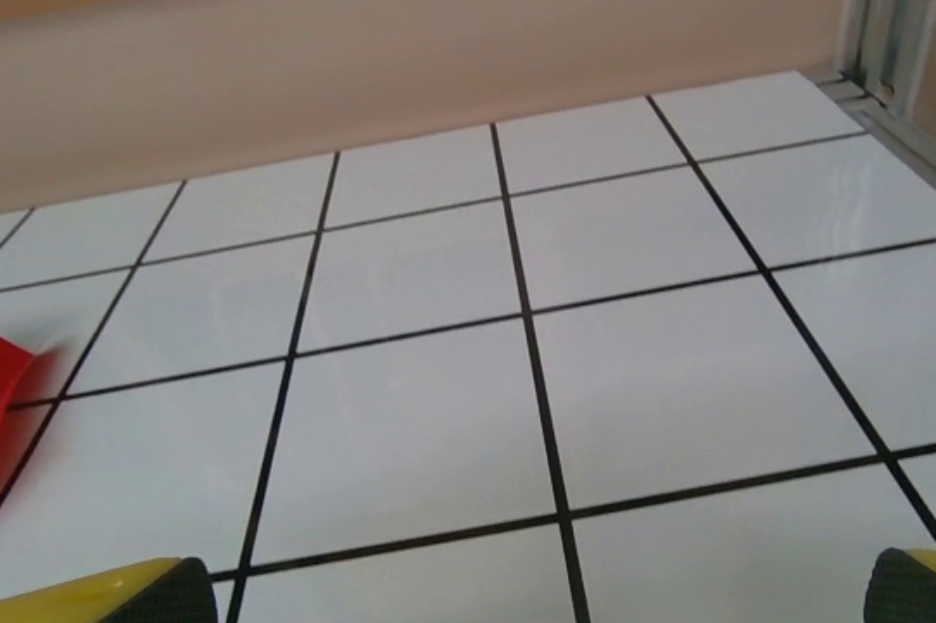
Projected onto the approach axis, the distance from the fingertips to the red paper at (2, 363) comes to 18.3 centimeters.
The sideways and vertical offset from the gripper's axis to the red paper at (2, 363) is 22.4 centimeters to the left and 6.4 centimeters down.
